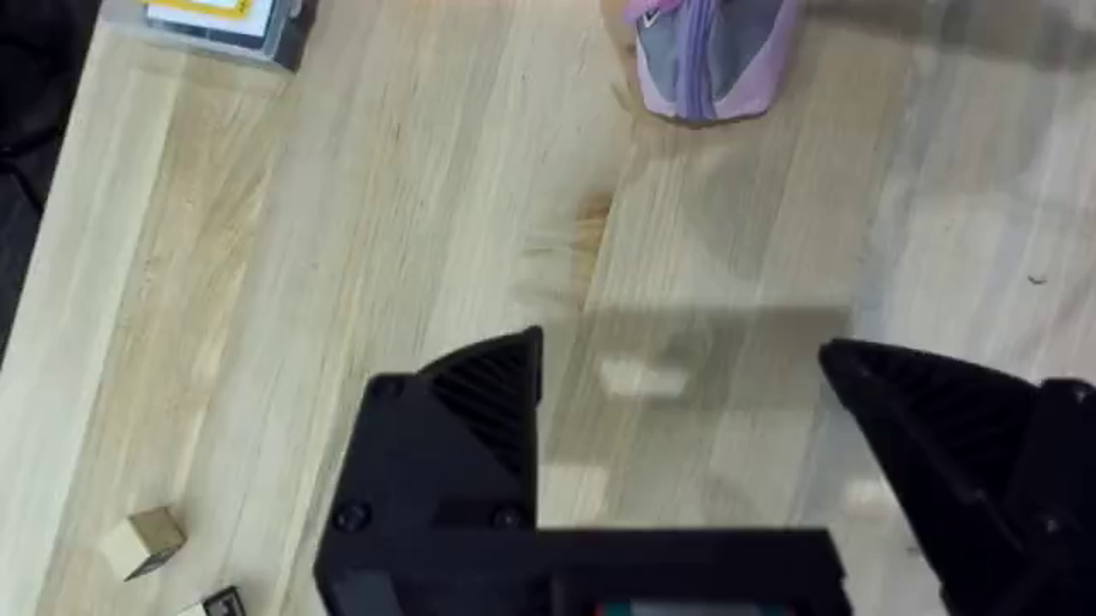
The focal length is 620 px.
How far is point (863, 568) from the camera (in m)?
0.33
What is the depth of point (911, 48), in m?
0.34
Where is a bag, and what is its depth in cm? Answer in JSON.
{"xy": [713, 43], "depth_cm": 29.6}
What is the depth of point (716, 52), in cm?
30.1
